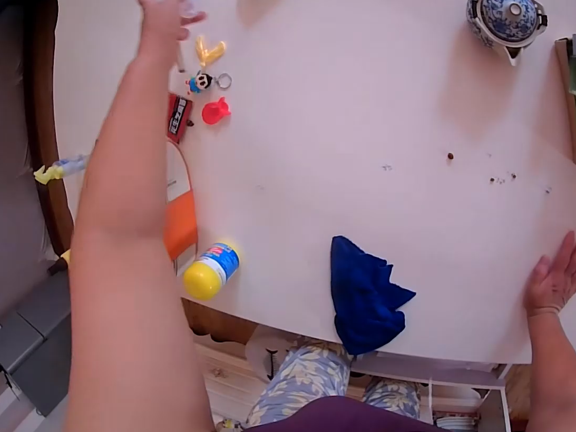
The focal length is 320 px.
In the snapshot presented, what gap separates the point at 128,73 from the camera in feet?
0.944

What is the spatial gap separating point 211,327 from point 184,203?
1.085m

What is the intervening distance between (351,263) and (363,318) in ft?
0.305

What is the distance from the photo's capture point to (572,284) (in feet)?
1.161

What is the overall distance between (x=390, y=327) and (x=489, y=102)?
378mm

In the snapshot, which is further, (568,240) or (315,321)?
(315,321)

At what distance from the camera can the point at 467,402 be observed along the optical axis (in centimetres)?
100.0

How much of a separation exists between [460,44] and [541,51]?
0.391 feet

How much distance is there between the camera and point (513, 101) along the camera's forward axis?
0.326 meters

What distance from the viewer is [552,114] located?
1.014 ft

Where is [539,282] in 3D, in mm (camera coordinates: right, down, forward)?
(381, 106, 377)

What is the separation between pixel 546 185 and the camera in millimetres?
345

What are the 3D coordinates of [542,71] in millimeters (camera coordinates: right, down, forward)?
(323, -190, 289)

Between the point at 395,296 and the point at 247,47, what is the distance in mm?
445

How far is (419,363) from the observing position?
0.724 m

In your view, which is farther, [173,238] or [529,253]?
[173,238]

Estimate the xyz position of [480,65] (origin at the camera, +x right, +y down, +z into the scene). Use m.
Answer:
(0.236, -0.191, 0.319)

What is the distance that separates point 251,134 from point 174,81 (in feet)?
0.521

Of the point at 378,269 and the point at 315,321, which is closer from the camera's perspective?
the point at 378,269

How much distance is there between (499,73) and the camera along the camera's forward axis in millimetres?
316

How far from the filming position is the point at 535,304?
384 mm
